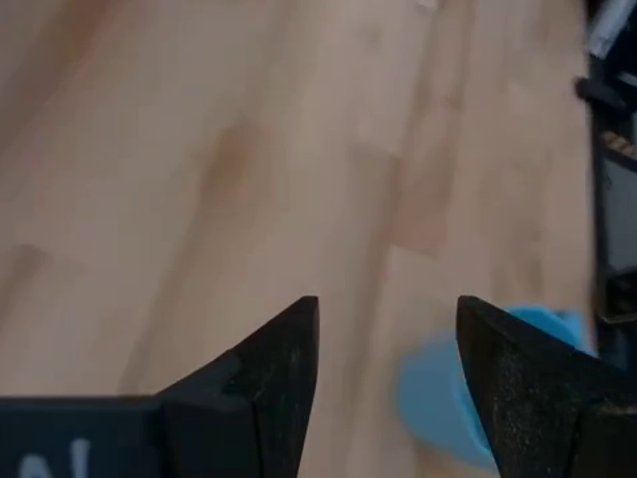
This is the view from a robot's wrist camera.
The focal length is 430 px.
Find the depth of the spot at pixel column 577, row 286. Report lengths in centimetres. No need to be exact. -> About 36 centimeters.
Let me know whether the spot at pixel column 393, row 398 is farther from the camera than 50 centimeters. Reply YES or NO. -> NO.
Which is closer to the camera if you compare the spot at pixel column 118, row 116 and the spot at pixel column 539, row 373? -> The spot at pixel column 539, row 373 is the nearer one.
